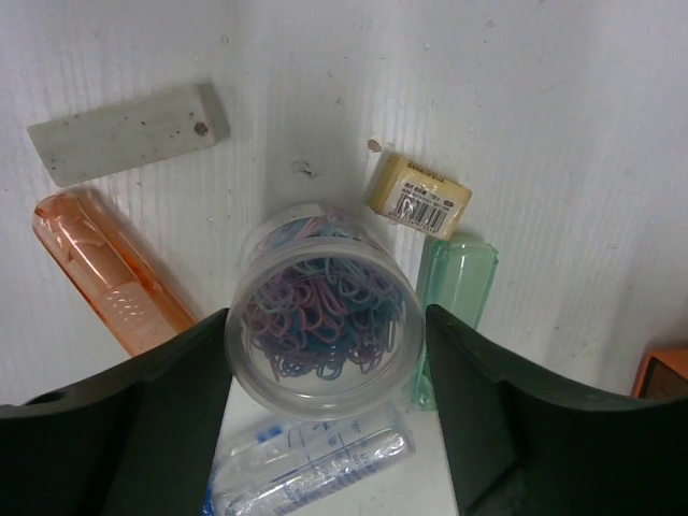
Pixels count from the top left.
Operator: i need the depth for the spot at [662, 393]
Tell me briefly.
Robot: Approximately 20.5 cm.
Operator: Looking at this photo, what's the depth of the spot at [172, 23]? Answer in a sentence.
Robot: That's 13.6 cm.
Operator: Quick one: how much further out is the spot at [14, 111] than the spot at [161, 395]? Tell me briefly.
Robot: 5.1 cm, approximately.
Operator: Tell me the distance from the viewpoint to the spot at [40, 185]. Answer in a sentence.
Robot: Its depth is about 14.8 cm.
